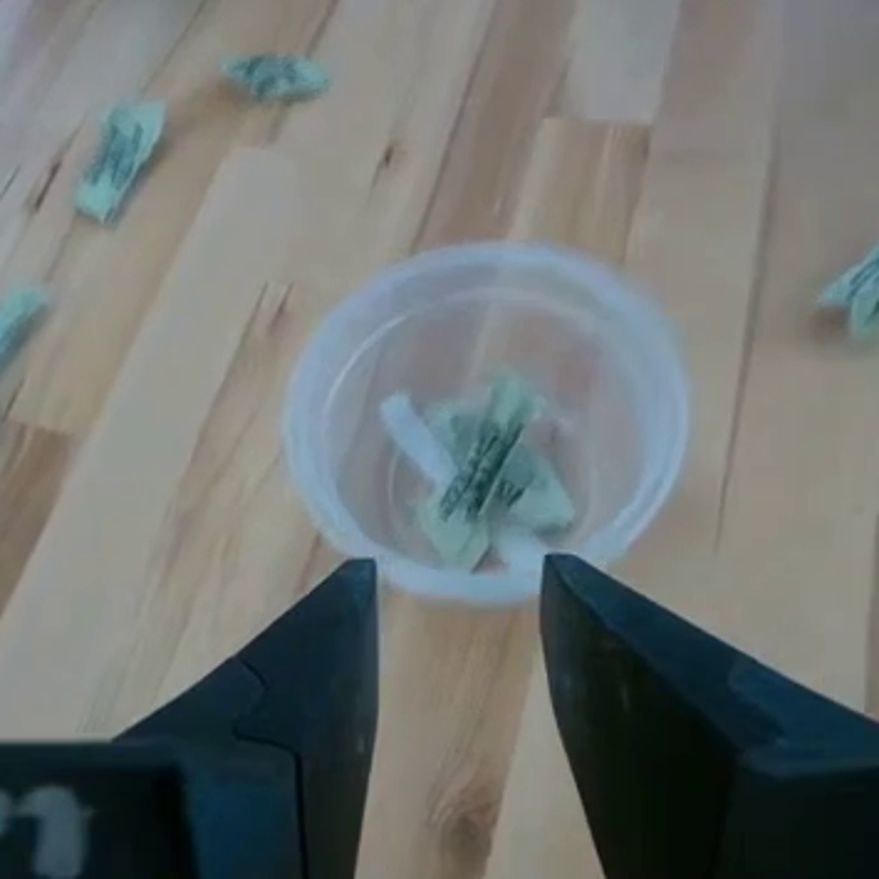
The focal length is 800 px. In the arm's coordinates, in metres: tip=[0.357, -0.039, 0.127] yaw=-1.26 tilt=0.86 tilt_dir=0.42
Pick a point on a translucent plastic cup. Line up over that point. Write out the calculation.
Translucent plastic cup: at (479, 310)
Going straight down, the gripper lands at: (494, 751)
Offset right in the picture: about 0.003 m
Offset up in the picture: about 0.121 m
Picture right, in the arm's axes = (cos(yaw), sin(yaw)) = (cos(-1.26), sin(-1.26)) = (0.306, -0.952)
Picture up, in the arm's axes = (-sin(yaw), cos(yaw)) = (0.952, 0.306)
Move = offset right * picture right + offset up * picture up = 0.003 * (0.306, -0.952) + 0.121 * (0.952, 0.306) = (0.116, 0.034) m
New position = tip + move = (0.357, -0.039) + (0.116, 0.034) = (0.473, -0.005) m
Distance to move = sqrt(0.116^2 + 0.034^2) = 0.121 m
Already lined up (within 0.02 m)? 0.121 >= 0.02, so no
